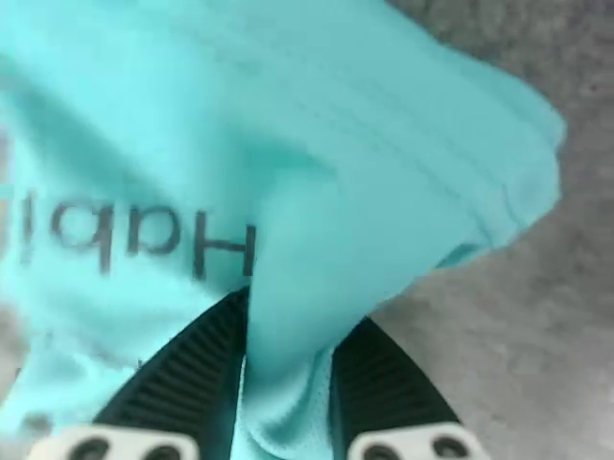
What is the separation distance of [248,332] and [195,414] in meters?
0.04

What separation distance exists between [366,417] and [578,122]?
0.09 meters

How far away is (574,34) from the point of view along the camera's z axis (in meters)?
0.10

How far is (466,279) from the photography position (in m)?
0.14

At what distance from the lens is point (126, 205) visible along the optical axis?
0.13 meters

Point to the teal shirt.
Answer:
[318, 144]

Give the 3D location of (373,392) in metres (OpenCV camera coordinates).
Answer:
(0.012, 0.034, 0.090)

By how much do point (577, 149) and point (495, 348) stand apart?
0.08 meters

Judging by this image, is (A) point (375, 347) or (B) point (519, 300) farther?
(B) point (519, 300)

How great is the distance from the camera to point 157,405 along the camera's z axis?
0.08 meters

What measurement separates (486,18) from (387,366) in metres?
0.08

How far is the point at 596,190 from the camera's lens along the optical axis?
125 mm

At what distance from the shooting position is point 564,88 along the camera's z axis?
0.362ft

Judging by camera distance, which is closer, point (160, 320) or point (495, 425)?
point (160, 320)

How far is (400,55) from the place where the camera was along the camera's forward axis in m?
0.10

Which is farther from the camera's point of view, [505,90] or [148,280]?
[148,280]

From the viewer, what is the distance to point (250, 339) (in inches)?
4.62

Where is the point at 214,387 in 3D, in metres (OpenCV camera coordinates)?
(-0.021, 0.033, 0.091)
